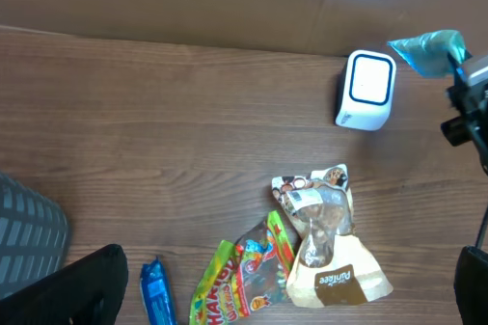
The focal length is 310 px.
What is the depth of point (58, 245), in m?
0.43
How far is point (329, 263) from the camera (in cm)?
47.7
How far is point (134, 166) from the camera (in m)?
0.52
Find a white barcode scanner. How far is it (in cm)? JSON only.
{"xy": [366, 79], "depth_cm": 55.1}
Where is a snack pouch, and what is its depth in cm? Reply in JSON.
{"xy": [337, 276], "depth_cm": 47.5}
